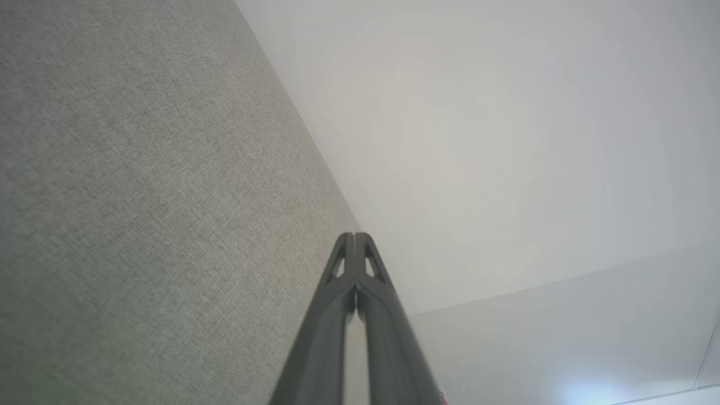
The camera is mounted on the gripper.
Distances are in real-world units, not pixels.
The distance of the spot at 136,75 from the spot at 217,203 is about ten centimetres.
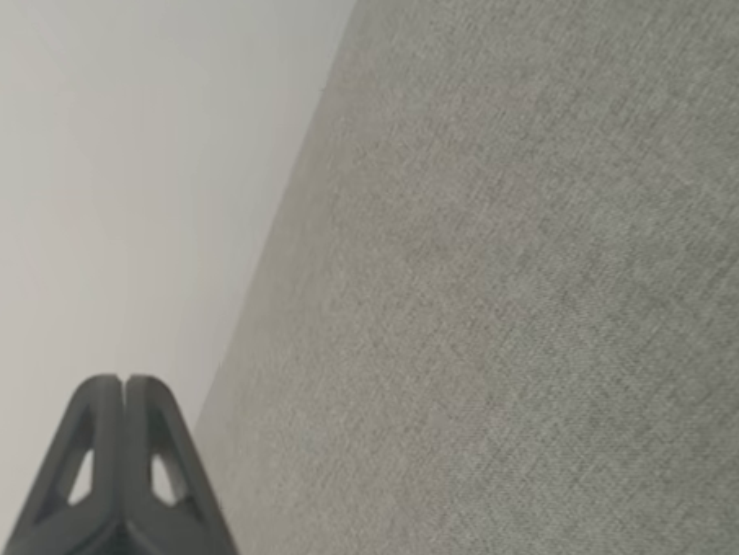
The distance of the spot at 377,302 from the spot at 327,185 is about nine centimetres.
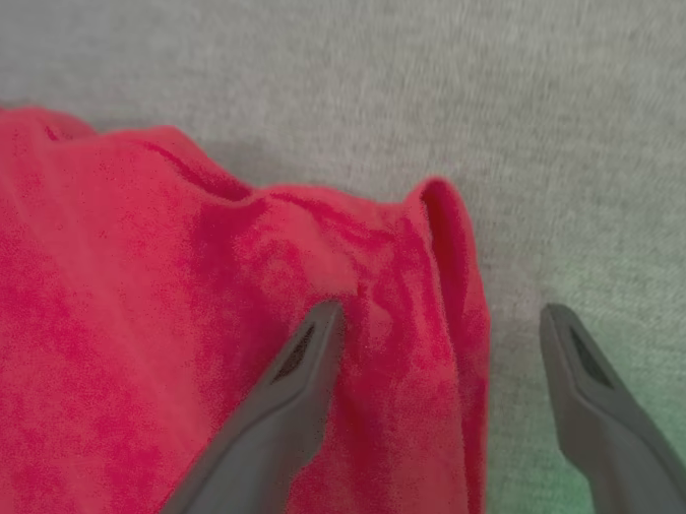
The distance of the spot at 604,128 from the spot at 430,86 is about five centimetres.
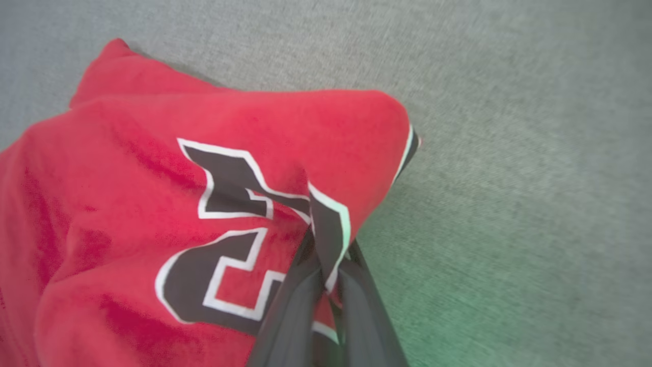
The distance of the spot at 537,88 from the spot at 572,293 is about nine centimetres.
